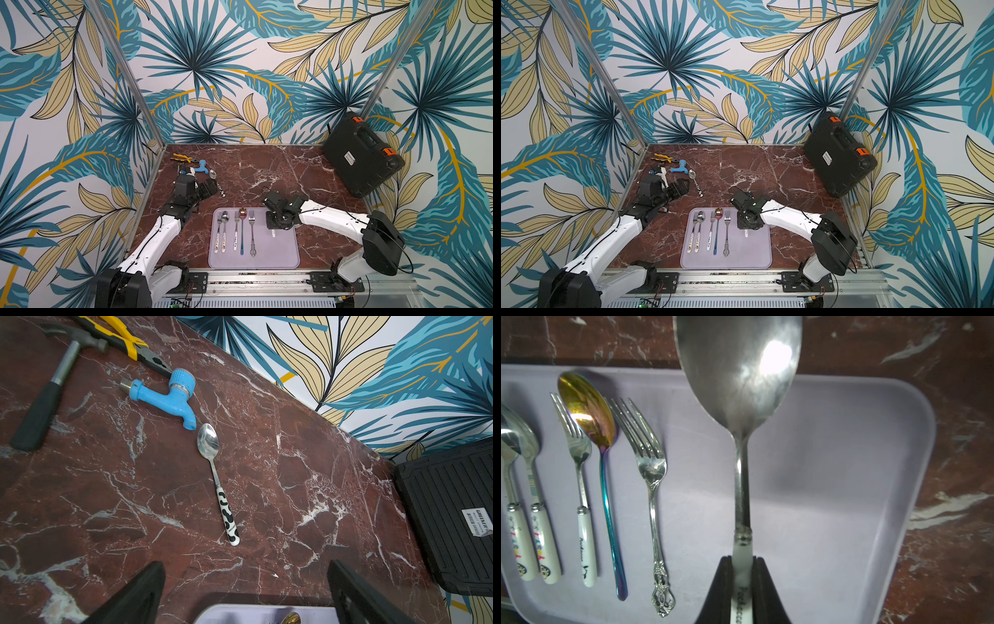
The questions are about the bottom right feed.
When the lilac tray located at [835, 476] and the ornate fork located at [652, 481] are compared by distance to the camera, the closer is the lilac tray.
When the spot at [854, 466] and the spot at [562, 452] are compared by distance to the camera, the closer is the spot at [854, 466].
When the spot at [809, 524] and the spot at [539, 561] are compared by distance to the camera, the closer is the spot at [809, 524].
